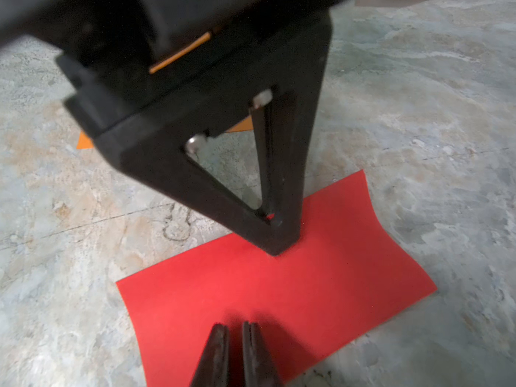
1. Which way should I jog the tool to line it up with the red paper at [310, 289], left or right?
right
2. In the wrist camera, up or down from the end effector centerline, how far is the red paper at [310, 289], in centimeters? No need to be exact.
1 centimeter up
